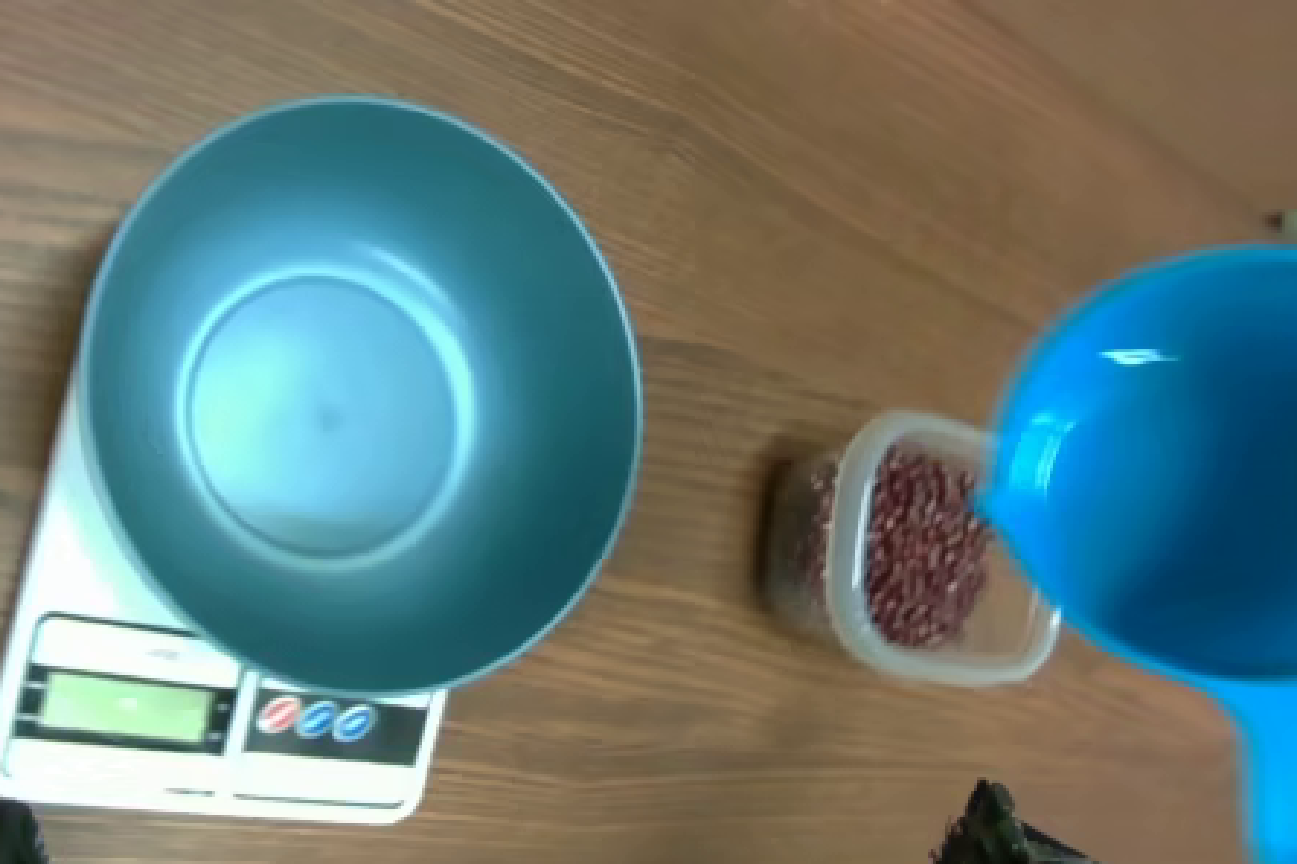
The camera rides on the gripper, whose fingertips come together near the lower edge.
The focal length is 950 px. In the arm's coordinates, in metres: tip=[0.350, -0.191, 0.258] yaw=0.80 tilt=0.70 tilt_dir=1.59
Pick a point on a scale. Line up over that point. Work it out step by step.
Scale: pixel (132, 725)
Where the gripper would land: (118, 638)
Offset right in the image ≈ 0.005 m
Offset up in the image ≈ -0.030 m
Image right, in the arm's axes = (cos(yaw), sin(yaw)) = (cos(0.80), sin(0.80)) = (0.697, 0.717)
Image up, in the arm's axes = (-sin(yaw), cos(yaw)) = (-0.717, 0.697)
Move = offset right × image right + offset up × image up = 0.005 × (0.697, 0.717) + (-0.030) × (-0.717, 0.697) = (0.025, -0.017) m
Target = tip + move = (0.350, -0.191) + (0.025, -0.017) = (0.375, -0.208) m
Length of the move = √(0.025² + (-0.017)²) = 0.030 m
Lined up before moving (within 0.02 m)? 0.030 ≥ 0.02, so no
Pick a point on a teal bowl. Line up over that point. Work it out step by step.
Teal bowl: pixel (364, 394)
Where the gripper would land: (118, 638)
Offset right in the image ≈ 0.076 m
Offset up in the image ≈ 0.084 m
Image right, in the arm's axes = (cos(yaw), sin(yaw)) = (cos(0.80), sin(0.80)) = (0.697, 0.717)
Image up, in the arm's axes = (-sin(yaw), cos(yaw)) = (-0.717, 0.697)
Move = offset right × image right + offset up × image up = 0.076 × (0.697, 0.717) + 0.084 × (-0.717, 0.697) = (-0.007, 0.113) m
Target = tip + move = (0.350, -0.191) + (-0.007, 0.113) = (0.343, -0.078) m
Length of the move = √((-0.007)² + 0.113²) = 0.113 m
Lined up before moving (within 0.02 m)? 0.113 ≥ 0.02, so no
